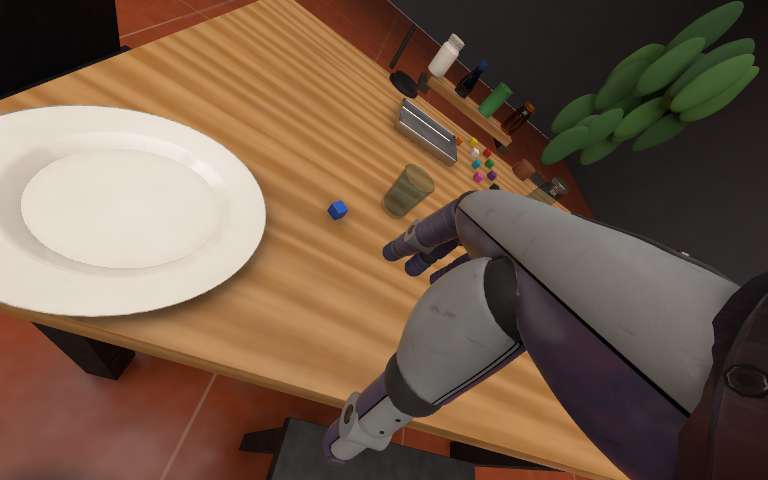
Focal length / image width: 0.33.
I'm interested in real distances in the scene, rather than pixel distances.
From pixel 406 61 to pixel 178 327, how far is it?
13.078 ft

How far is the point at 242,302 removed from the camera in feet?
1.03

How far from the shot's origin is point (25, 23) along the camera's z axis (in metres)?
0.50

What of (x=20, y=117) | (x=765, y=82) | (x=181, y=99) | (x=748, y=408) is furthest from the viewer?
(x=765, y=82)

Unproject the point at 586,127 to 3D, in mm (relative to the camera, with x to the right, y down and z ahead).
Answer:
(1288, -716, 1764)

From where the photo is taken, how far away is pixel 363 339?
1.215 feet

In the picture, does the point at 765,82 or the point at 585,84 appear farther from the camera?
the point at 585,84

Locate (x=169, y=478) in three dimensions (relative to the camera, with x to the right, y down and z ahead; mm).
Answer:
(-544, 605, 704)

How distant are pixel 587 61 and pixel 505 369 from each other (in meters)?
6.49

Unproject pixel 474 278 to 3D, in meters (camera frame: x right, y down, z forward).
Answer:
(0.026, 0.011, 0.081)

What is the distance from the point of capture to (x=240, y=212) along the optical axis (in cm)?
35.1

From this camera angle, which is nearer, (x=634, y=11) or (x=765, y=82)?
(x=765, y=82)

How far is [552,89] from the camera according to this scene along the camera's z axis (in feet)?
17.32

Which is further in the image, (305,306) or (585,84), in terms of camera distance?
(585,84)

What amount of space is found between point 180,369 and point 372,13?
14.932ft

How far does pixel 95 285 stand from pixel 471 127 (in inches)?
150.78

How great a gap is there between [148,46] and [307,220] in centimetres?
36.8

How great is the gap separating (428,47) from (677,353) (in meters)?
5.43

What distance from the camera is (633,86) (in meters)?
1.57

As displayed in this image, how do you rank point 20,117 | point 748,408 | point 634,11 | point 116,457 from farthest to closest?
point 634,11
point 116,457
point 20,117
point 748,408

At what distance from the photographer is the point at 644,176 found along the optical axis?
13.691 ft

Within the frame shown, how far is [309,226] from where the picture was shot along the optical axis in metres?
0.42

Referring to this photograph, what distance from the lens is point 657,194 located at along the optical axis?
3908 millimetres
